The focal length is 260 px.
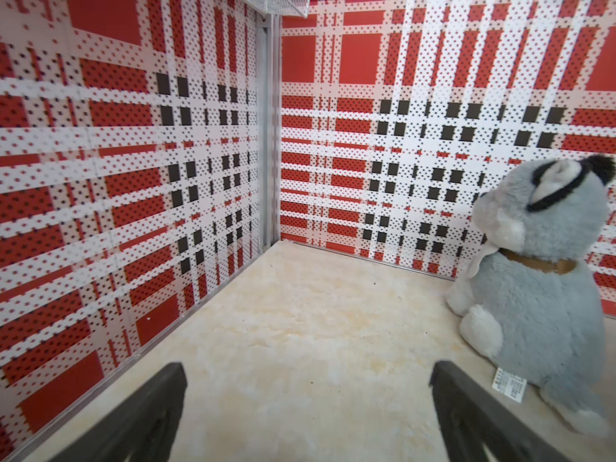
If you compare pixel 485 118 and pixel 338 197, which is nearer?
pixel 485 118

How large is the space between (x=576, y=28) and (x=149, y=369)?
67.9 cm

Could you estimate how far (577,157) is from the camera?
40.6cm

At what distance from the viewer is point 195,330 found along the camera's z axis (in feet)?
1.101

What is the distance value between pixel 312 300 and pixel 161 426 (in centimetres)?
32.7

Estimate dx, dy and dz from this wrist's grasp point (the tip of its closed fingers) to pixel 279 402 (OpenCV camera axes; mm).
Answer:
(-28, 109, 162)

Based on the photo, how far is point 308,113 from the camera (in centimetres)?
51.9

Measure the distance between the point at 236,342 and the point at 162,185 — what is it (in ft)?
0.711

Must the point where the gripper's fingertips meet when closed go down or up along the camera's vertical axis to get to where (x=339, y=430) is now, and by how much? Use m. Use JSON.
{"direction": "down", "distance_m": 0.120}

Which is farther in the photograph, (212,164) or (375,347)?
(212,164)

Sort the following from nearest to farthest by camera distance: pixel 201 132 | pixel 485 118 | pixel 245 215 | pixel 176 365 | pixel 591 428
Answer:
pixel 176 365, pixel 591 428, pixel 201 132, pixel 485 118, pixel 245 215

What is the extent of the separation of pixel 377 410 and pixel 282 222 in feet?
1.441

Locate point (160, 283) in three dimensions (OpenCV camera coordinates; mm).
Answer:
(-215, 72, 379)

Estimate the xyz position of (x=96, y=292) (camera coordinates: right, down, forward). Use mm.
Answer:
(-242, 66, 296)

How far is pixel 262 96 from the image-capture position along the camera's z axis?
502 millimetres

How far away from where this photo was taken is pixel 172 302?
1.337ft

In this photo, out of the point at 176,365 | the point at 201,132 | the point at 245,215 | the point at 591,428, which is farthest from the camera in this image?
the point at 245,215

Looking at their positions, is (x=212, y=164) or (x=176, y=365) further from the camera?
(x=212, y=164)

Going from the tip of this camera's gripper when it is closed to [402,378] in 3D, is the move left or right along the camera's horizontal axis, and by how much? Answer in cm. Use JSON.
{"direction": "right", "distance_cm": 10.4}

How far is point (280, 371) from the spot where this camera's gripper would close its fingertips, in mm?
217

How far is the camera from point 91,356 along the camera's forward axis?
0.305 metres

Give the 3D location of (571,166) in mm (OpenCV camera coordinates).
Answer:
(245, -57, 241)

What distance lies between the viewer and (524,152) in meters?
0.427

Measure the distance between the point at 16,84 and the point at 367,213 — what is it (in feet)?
1.664

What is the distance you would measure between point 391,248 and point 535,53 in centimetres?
36.8

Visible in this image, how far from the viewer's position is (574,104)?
1.260 feet

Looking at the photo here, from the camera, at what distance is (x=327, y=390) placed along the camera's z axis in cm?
27.2
